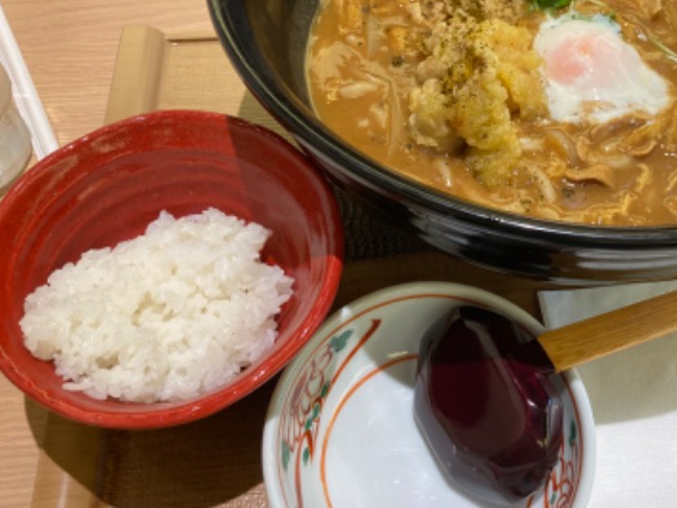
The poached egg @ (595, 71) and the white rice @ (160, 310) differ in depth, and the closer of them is the white rice.
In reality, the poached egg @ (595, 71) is 39 mm wide.
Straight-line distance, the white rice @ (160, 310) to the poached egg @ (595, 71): 173 mm.
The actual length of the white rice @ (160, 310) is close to 77 mm.
